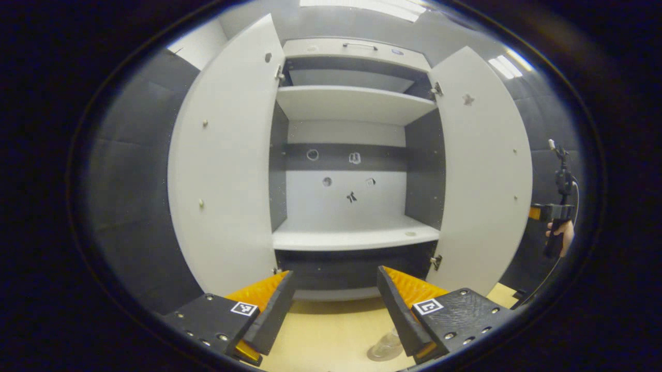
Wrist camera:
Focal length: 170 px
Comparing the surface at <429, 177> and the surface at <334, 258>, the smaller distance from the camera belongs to the surface at <429, 177>.
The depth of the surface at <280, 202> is 22.3 inches.
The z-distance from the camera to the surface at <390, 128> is 26.3 inches.
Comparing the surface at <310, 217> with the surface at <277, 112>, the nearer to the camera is the surface at <277, 112>.
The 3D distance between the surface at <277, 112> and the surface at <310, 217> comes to 18.5 inches.
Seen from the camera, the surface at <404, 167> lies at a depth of 26.9 inches.
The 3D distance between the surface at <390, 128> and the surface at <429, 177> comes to 12.6 inches.
